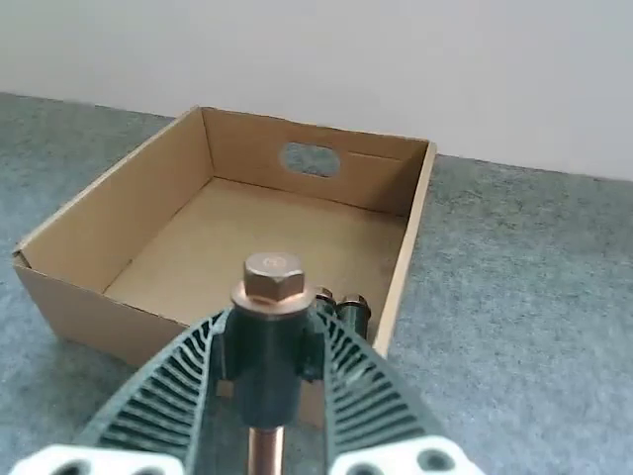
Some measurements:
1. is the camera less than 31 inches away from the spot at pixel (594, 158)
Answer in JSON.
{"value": true}
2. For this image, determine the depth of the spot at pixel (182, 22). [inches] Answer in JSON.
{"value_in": 17}
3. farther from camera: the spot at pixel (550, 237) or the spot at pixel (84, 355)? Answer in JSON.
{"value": "spot at pixel (550, 237)"}
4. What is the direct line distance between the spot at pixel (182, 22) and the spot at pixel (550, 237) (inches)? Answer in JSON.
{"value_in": 15}
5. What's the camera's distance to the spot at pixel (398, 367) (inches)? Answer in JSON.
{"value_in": 10}
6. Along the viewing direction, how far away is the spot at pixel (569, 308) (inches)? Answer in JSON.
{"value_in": 11}
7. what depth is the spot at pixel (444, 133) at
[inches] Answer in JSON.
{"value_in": 16}
